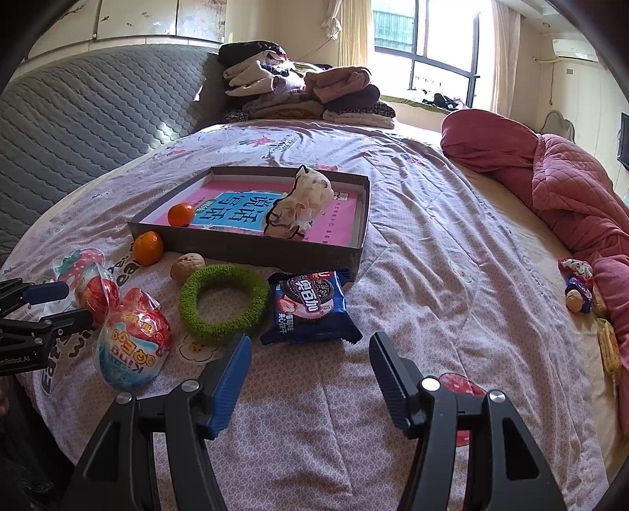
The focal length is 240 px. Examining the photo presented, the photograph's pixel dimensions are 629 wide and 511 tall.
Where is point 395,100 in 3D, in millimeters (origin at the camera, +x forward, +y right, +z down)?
(2121, 959, -2002)

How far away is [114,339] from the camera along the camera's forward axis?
116 mm

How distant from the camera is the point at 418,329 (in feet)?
0.584

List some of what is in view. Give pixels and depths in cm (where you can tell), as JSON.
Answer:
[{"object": "pink quilt", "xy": [550, 189]}, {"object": "grey box tray", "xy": [252, 250], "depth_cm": 23.1}, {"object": "blue cookie pack", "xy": [311, 309], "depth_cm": 16.5}, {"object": "white scrunchie", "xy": [301, 206], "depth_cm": 20.6}, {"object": "walnut", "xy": [188, 265], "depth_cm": 19.7}, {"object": "green scrunchie", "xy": [223, 304], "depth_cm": 19.5}]

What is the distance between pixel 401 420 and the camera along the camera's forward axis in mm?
67

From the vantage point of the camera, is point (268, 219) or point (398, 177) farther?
point (398, 177)

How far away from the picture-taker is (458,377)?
148 mm

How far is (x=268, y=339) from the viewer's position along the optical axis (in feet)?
0.533

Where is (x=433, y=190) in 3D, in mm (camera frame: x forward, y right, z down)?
(427, 246, -172)

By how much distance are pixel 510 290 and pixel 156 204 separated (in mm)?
488

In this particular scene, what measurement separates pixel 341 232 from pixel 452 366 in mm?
191

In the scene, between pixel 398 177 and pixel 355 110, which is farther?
pixel 355 110

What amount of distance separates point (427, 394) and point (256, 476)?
11.1 centimetres

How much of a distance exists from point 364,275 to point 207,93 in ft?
4.674

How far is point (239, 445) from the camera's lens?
11.6cm

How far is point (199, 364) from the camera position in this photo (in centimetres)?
15.6

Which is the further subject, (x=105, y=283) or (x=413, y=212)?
(x=413, y=212)

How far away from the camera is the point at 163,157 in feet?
1.890
